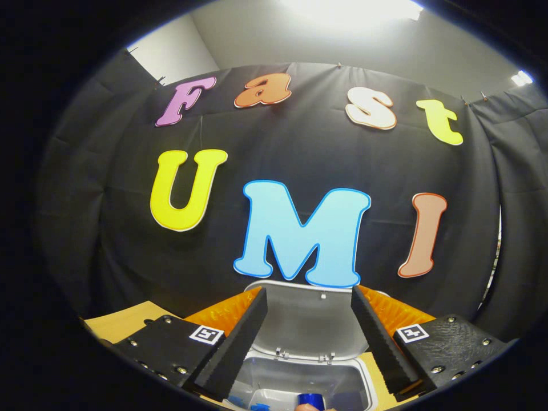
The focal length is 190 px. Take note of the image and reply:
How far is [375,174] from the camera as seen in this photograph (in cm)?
42.2

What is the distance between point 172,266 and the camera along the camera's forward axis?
514 mm

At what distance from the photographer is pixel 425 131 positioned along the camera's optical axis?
0.40 metres

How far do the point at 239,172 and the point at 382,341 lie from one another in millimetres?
508

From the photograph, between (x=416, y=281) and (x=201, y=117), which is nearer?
(x=416, y=281)

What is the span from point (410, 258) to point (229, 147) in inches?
25.64

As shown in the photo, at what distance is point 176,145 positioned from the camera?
573 mm

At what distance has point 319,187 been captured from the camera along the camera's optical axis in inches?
17.61

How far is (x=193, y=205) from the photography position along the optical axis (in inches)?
20.11

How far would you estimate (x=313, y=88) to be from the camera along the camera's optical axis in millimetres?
511

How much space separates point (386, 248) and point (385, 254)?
0.060ft

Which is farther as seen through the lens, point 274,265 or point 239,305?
point 274,265

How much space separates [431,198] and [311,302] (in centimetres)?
48.4

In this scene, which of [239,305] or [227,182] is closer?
[239,305]

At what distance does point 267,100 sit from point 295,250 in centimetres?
55.5

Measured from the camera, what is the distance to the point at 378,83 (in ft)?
1.54

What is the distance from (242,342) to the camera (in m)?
0.07

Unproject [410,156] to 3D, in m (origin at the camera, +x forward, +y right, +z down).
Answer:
(0.407, 0.393, -0.175)

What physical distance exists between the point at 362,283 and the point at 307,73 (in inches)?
33.63

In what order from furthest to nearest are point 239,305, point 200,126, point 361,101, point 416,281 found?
1. point 200,126
2. point 361,101
3. point 416,281
4. point 239,305

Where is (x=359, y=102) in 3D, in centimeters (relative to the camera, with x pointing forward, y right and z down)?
(46.7, 26.6, -40.2)

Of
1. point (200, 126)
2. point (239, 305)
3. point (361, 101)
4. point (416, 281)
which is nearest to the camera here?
point (239, 305)

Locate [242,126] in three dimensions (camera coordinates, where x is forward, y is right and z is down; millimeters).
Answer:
(531, -111, -286)
